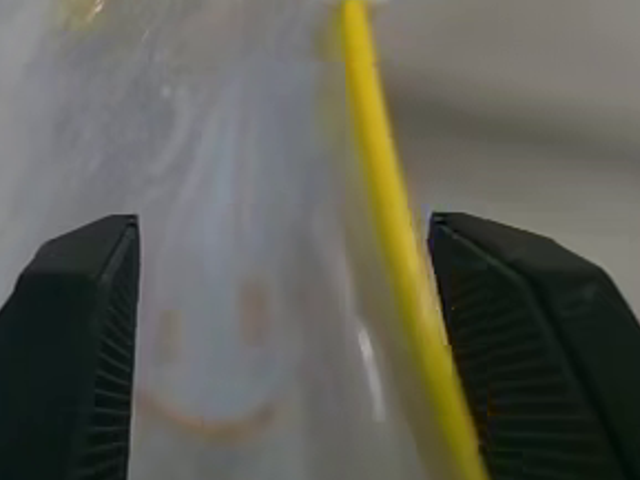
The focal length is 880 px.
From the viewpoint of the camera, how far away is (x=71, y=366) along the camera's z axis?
0.227 ft

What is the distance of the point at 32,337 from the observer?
72 millimetres

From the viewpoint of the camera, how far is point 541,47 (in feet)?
0.484

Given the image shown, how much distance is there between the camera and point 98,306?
7.6cm

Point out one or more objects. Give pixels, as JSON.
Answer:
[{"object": "clear plastic bag", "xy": [136, 80]}]

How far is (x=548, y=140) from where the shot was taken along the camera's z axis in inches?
5.48

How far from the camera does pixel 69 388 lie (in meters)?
0.067

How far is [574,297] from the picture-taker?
79 millimetres

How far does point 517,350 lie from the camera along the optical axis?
8.1 centimetres
